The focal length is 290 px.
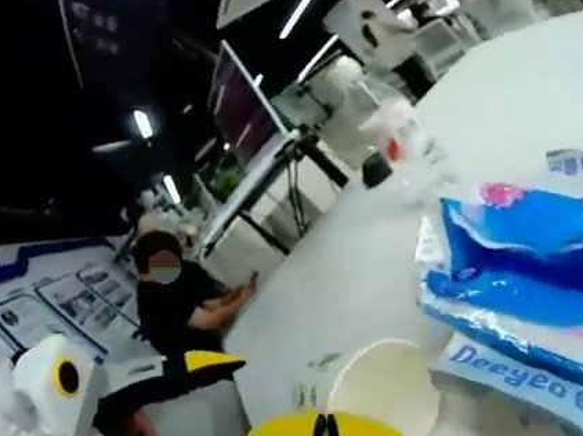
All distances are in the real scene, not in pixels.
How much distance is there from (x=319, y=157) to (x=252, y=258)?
1.06 metres

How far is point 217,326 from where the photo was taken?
1.19 m

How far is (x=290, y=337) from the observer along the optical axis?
32.4cm

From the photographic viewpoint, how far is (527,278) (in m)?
0.10

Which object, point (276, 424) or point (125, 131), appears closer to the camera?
point (276, 424)

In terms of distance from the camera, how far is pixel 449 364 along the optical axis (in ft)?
0.32

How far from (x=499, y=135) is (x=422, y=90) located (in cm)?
313.9

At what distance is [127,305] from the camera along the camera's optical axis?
3.20 meters

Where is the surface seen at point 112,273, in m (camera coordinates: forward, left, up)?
(3.607, 2.606, -0.675)

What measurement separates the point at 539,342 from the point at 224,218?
470mm

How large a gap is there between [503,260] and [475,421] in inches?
3.49

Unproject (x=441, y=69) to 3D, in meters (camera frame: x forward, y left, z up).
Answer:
(2.349, -1.392, 1.545)

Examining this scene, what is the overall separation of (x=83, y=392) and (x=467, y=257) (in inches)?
10.54

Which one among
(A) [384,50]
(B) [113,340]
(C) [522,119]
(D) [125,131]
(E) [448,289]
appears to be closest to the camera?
(E) [448,289]

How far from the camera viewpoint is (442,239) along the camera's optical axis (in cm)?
14.8

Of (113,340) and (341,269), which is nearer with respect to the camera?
(341,269)

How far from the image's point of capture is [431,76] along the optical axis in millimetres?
2519

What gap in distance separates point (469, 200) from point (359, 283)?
6.67 inches

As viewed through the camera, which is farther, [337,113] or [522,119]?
[337,113]

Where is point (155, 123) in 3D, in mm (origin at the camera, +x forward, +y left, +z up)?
(3877, 2019, 1477)

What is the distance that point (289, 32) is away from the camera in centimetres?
424.2

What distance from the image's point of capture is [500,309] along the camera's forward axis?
4.17 inches

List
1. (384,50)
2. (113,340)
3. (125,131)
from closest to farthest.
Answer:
(113,340), (384,50), (125,131)
